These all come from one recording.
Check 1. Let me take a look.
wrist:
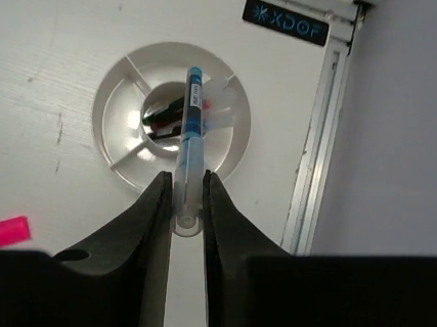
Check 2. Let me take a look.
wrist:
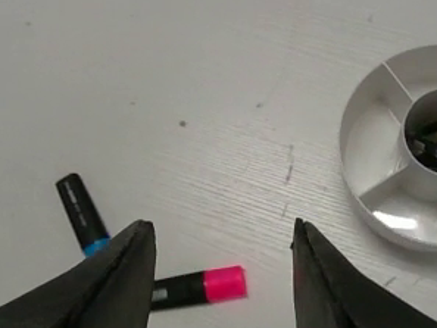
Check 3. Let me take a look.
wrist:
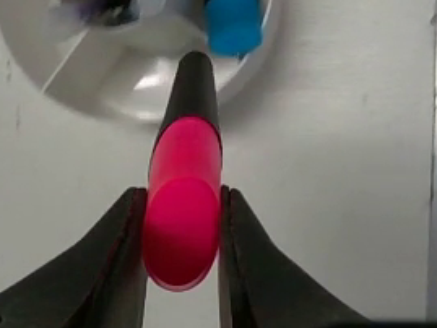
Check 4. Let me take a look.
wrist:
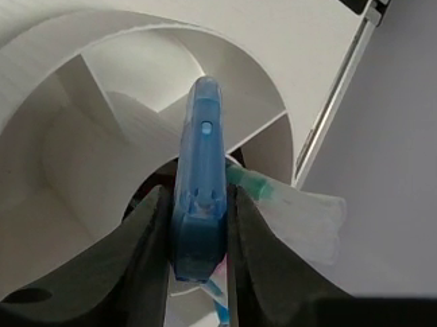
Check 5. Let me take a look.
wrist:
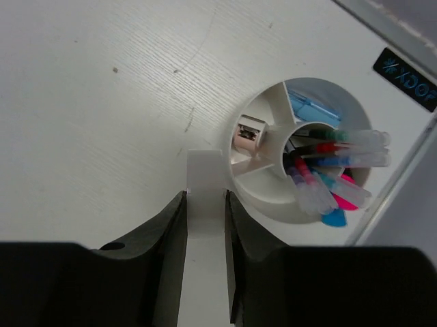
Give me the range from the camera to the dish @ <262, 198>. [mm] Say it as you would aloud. three hundred forty-three millimetres
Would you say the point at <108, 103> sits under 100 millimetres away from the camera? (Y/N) N
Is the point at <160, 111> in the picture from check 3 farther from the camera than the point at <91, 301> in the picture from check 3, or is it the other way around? the point at <160, 111> in the picture from check 3
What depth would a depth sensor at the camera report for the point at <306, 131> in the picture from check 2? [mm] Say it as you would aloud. five hundred eighteen millimetres
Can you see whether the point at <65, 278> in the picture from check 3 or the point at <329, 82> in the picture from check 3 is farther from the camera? the point at <329, 82> in the picture from check 3
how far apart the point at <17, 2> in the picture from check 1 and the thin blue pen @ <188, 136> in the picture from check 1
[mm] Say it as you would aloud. three hundred seventy-four millimetres
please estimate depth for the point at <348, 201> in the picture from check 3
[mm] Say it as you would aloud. three hundred ninety-six millimetres
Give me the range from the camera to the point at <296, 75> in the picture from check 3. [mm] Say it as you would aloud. three hundred ninety-seven millimetres
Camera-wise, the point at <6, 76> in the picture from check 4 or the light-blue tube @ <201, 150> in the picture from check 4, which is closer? the light-blue tube @ <201, 150> in the picture from check 4
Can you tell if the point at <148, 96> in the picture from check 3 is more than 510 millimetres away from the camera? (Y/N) N
